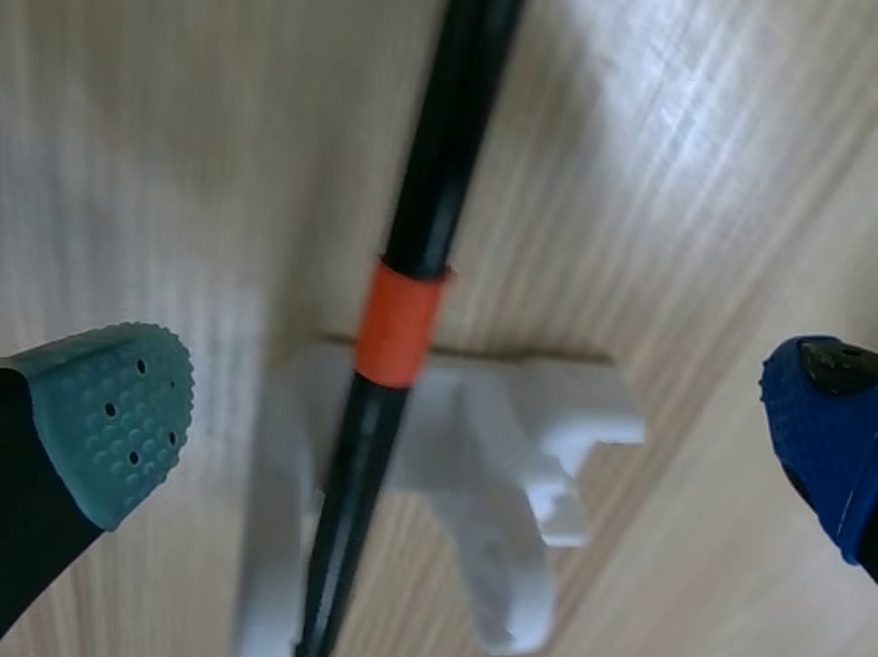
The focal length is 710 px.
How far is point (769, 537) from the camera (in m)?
0.25
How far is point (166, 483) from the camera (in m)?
0.17
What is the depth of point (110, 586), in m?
0.19
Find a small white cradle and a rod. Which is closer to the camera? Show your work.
Small white cradle: at (487, 492), depth ≈ 14.5 cm
Rod: at (449, 140), depth ≈ 10.1 cm
Depths: 10.1 < 14.5
Answer: rod
